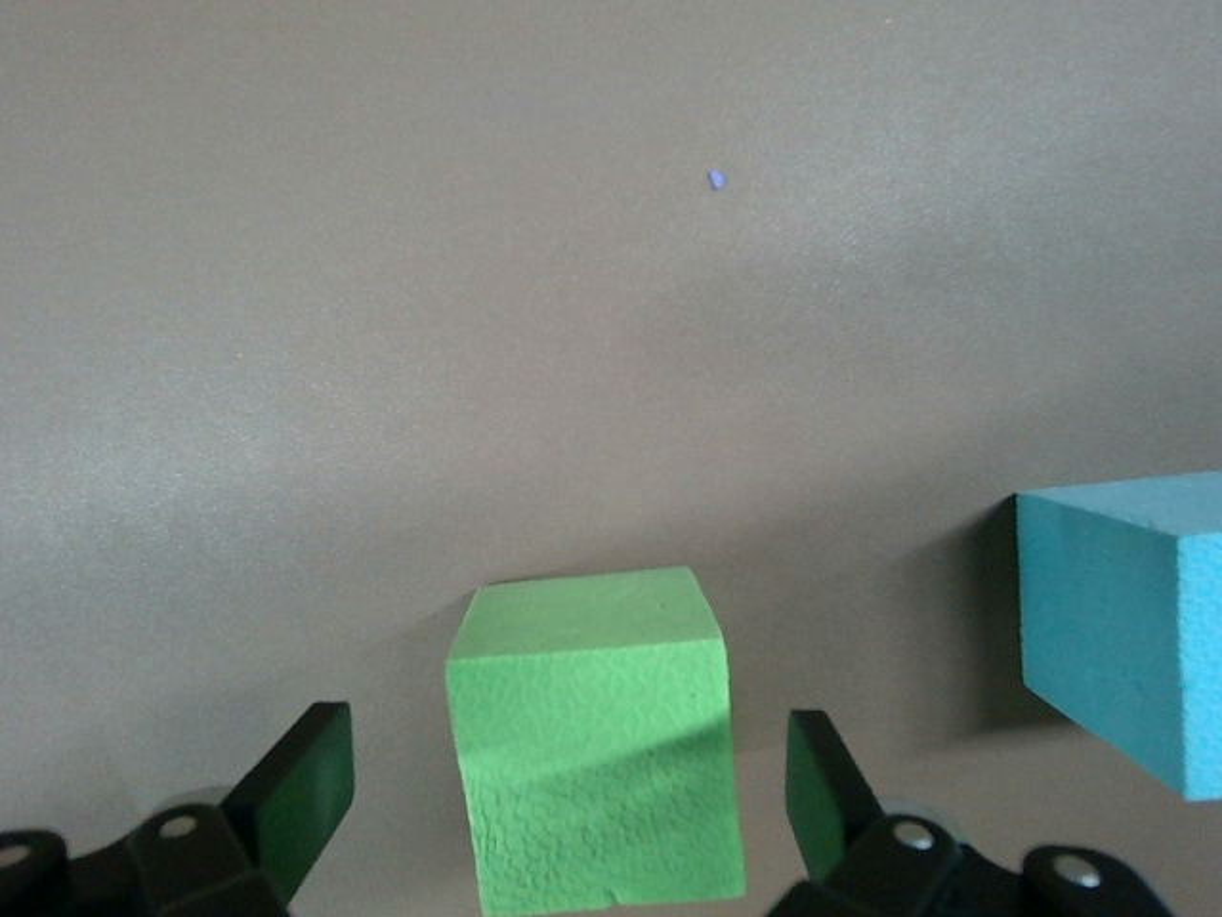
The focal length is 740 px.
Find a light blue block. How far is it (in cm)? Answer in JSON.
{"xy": [1117, 558], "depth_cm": 16.7}
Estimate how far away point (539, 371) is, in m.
0.20
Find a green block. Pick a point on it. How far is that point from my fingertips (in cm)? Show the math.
Where the fingertips would meet: at (570, 746), depth ≈ 16.4 cm
Green block: at (587, 682), depth ≈ 15.2 cm
Forward = object depth − fingertip depth = 15.2 − 16.4 = -1.2 cm
Right of the fingertips ≈ 0.4 cm
Down from the fingertips ≈ -1.8 cm
Straight-line distance = √(forward² + right² + down²) = √((-1.2)² + 0.4² + (-1.8)²) = 2.2 cm
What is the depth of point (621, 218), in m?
0.20
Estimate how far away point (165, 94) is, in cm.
19.5
